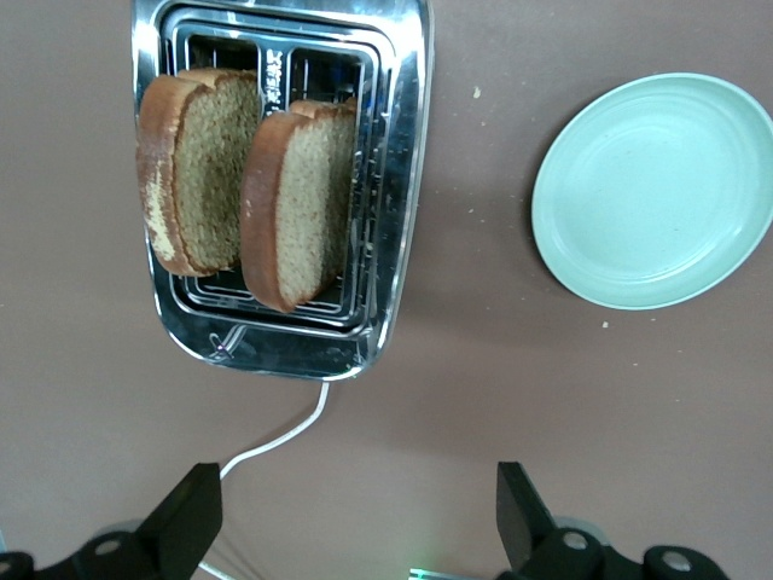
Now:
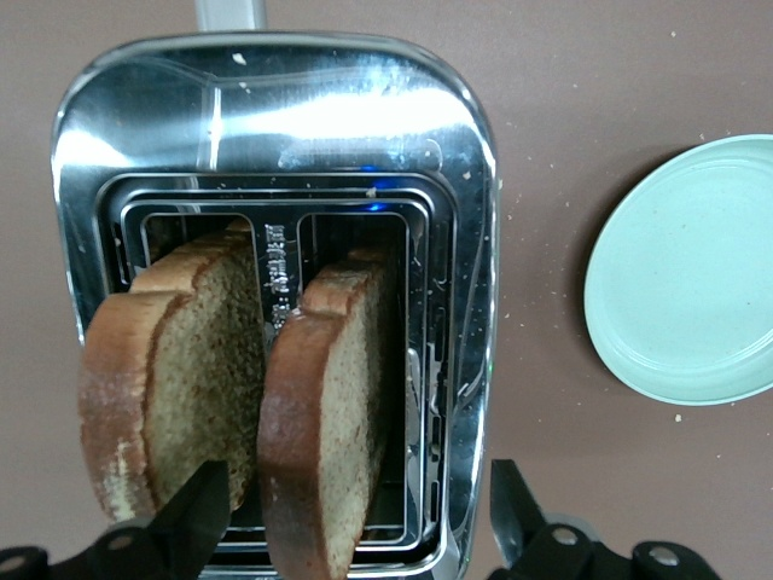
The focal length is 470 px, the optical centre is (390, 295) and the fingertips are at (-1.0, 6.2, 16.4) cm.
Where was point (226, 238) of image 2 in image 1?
[243, 71]
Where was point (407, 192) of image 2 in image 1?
[365, 42]
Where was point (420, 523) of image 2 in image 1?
[353, 302]
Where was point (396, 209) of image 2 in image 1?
[357, 54]
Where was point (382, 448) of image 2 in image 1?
[333, 243]
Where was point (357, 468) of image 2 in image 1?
[311, 241]
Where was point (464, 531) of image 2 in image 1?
[383, 314]
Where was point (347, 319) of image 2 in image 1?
[313, 122]
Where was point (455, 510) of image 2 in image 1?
[381, 290]
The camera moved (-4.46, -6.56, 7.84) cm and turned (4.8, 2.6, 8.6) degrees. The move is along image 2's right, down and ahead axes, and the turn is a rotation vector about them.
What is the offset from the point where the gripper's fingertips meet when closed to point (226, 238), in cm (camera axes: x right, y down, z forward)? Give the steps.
Match in image 1: (243, 71)
Lens distortion: small
Corrected for the turn = (243, 71) rotated by (-4.8, -2.6, -8.6) degrees = (196, 139)
Disparity in y = 139 - 238 = -99 px
Pixels from centre = 139 - 295 = -156 px
Depth = (focal length × move down - pixels from centre × move ahead) / disparity = (470 × (-6.56) - (-156) × 7.84) / (-99) = (-3083.2 - (-1223.04)) / (-99) = -1860.16 / (-99) = 18.8 cm
Right of the camera = (x - centre x) × depth / focal length = (226 - 390) × 18.8 / 470 = -6.6 cm
Down from the camera = (y - centre y) × depth / focal length = (238 - 295) × 18.8 / 470 = -2.3 cm
From the fingertips = (right, down, depth) - fingertips = (-6.6, -2.3, 18.8) - (-1.0, 6.2, 16.4) = (-5.6, -8.5, 2.4) cm
Is that point where the fingertips would close? no
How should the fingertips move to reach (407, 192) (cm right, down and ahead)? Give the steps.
Match in image 1: (365, 42)
Lens distortion: small
Corrected for the turn = (365, 42) rotated by (-4.8, -2.6, -8.6) degrees = (312, 97)
Disparity in x = 312 - 407 = -95 px
Pixels from centre = 312 - 390 = -78 px
Depth = (focal length × move right - pixels from centre × move ahead) / disparity = (470 × (-4.46) - (-78) × 7.84) / (-95) = (-2096.2 - (-611.52)) / (-95) = -1484.68 / (-95) = 15.6 cm
Right of the camera = (x - centre x) × depth / focal length = (407 - 390) × 15.6 / 470 = 0.6 cm
Down from the camera = (y - centre y) × depth / focal length = (192 - 295) × 15.6 / 470 = -3.4 cm
From the fingertips = (right, down, depth) - fingertips = (0.6, -3.4, 15.6) - (-1.0, 6.2, 16.4) = (1.6, -9.6, -0.8) cm
Is that point where the fingertips would close? no
